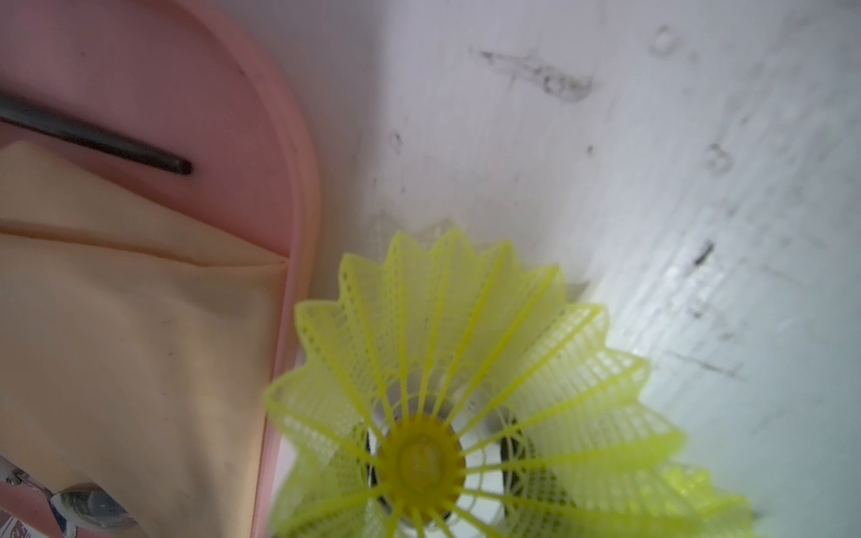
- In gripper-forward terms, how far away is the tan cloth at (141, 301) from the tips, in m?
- Roughly 0.020 m.
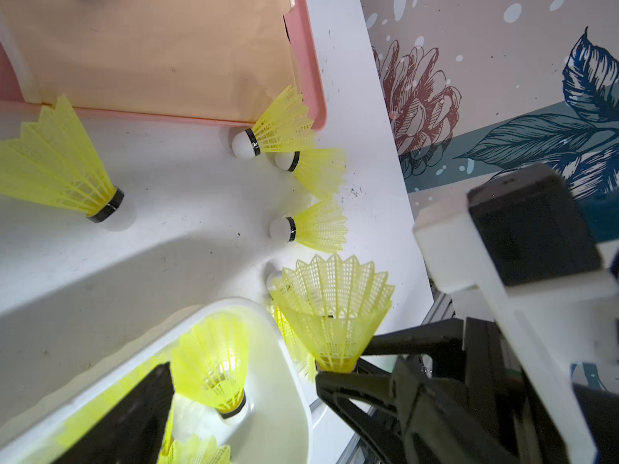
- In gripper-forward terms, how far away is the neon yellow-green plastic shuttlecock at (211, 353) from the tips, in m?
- Roughly 0.071 m.
